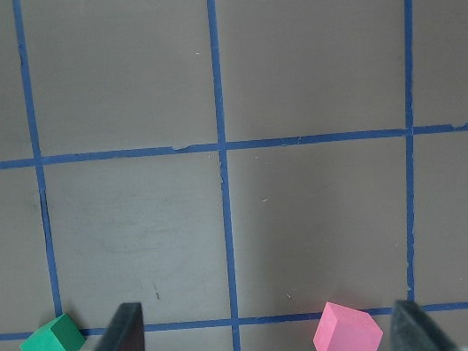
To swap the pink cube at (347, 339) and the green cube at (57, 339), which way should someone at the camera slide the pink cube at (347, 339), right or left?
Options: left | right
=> left
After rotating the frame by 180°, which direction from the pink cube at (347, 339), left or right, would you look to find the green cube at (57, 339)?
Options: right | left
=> right
